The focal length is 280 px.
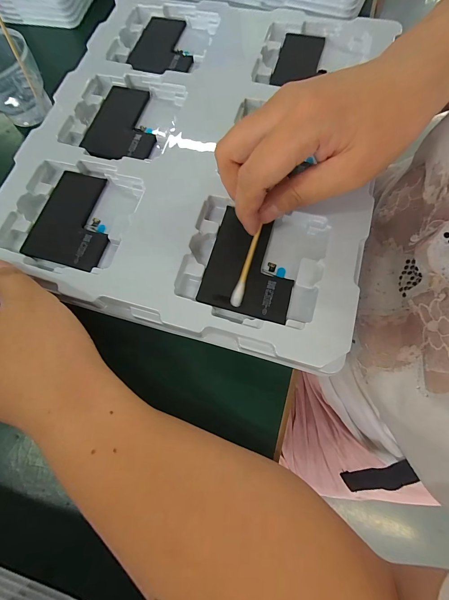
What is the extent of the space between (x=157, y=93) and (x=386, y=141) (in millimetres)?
207

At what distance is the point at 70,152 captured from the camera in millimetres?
223

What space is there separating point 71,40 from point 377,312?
44.8 cm

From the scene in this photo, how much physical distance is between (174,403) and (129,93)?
27.2 centimetres

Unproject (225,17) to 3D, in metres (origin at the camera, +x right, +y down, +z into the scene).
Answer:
(0.001, -0.274, 0.267)

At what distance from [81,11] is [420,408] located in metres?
0.504

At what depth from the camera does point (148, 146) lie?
0.762 ft

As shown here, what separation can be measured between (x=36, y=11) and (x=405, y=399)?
1.704 feet

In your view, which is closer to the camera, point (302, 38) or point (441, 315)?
point (441, 315)

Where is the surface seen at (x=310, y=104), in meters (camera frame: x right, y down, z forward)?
(0.041, -0.093, 0.132)

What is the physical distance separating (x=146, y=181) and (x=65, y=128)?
0.097 metres

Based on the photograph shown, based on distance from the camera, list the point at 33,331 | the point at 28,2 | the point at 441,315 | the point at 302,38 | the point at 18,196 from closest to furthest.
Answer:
the point at 33,331 < the point at 441,315 < the point at 18,196 < the point at 302,38 < the point at 28,2

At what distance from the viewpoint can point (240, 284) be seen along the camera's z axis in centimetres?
18.1

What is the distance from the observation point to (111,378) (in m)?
0.143

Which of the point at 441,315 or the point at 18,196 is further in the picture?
the point at 18,196

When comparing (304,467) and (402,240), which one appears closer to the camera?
(402,240)

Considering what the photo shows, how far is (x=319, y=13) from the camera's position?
257 mm

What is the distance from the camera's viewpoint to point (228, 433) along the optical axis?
0.579ft

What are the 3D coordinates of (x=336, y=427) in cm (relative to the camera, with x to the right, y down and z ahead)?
(12.7, 14.5, 31.2)

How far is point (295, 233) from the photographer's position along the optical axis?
20.4 centimetres

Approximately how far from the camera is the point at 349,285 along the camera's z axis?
0.176 m

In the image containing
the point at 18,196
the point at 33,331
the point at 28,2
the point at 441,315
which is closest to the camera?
the point at 33,331

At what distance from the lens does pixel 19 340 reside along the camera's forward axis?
0.436ft
